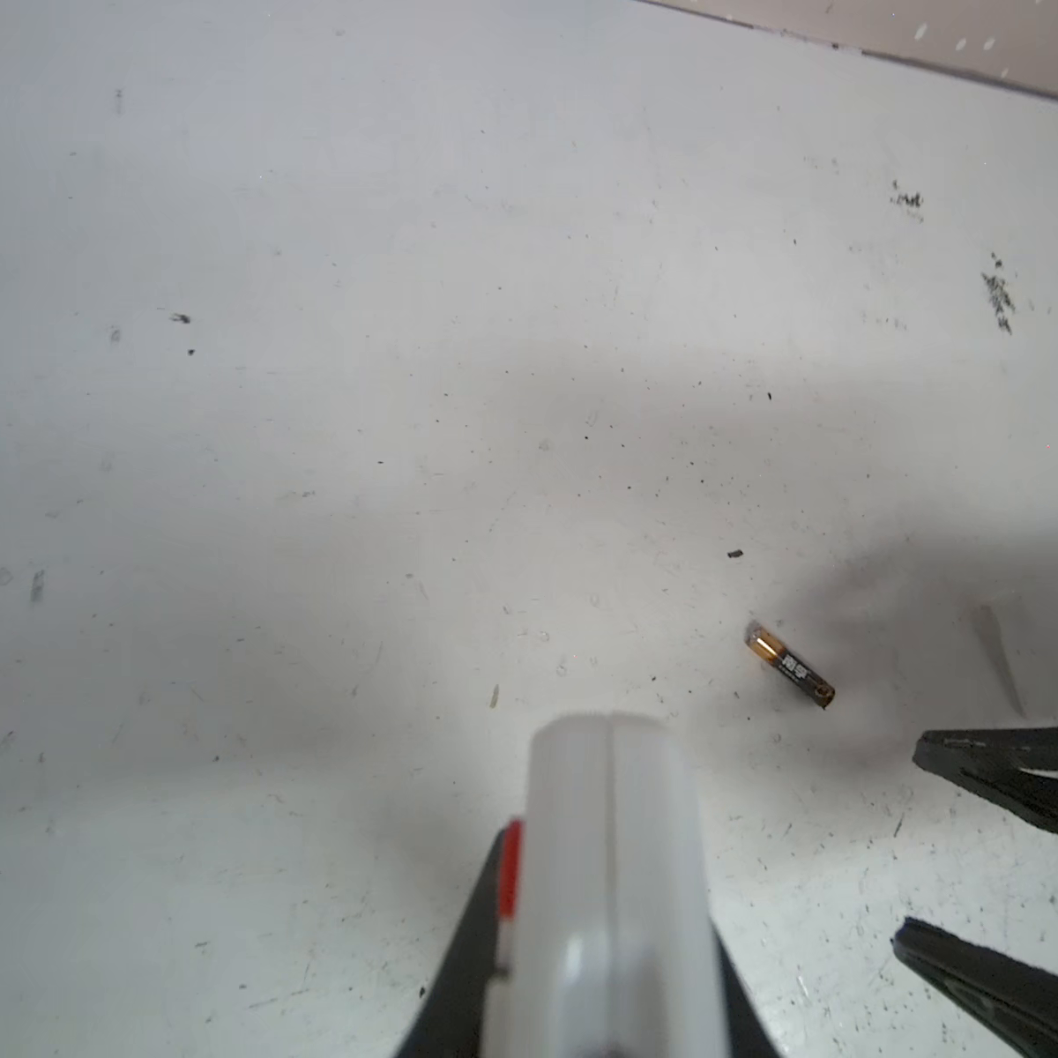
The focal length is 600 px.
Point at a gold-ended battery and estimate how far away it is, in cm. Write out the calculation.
Pixel: (763, 641)
Edges: (749, 631), (831, 699)
Apparent size = sqrt((831 - 749)**2 + (699 - 631)**2) = 107 px
Real size ~ 4.6 cm
Distance = focal length * real size / apparent size = 600 * 4.6 / 107 = 25.8 cm
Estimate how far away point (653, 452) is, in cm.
29.2
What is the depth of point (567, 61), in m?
0.370
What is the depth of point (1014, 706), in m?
0.306
